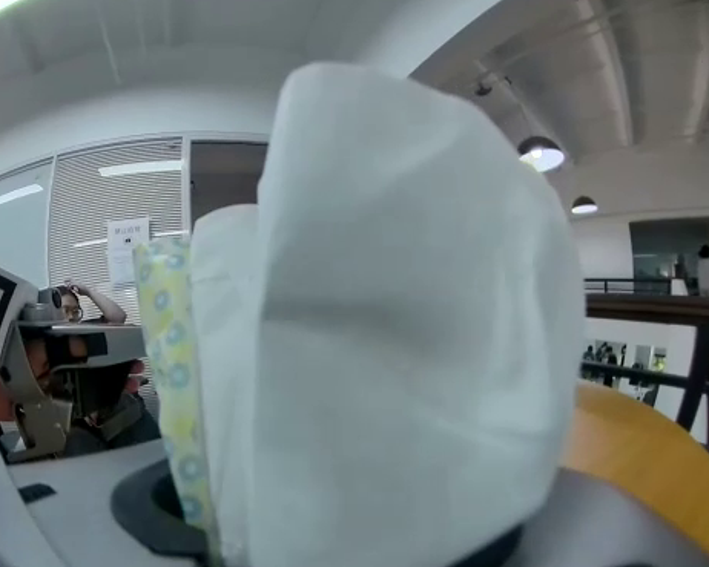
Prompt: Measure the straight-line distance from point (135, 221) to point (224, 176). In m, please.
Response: 0.714 m.

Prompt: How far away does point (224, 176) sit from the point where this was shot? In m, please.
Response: 1.511 m.

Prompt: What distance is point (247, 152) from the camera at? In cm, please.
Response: 158.8 cm.

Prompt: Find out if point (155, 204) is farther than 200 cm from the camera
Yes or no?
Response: No.

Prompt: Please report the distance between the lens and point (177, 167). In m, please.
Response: 1.224 m.

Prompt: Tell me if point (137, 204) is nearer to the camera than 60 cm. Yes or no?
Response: No.

